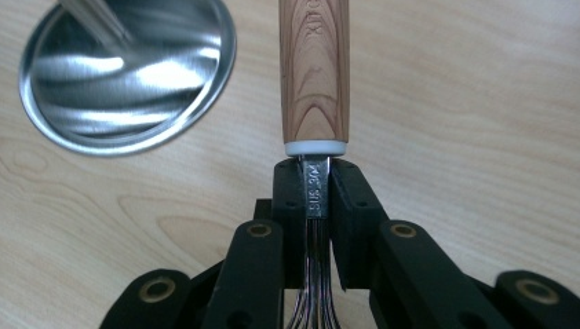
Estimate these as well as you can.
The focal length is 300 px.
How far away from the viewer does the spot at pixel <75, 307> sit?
Its depth is about 15.6 centimetres.

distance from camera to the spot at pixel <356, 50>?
Roughly 19.3 centimetres.

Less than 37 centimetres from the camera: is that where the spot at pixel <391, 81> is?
Yes

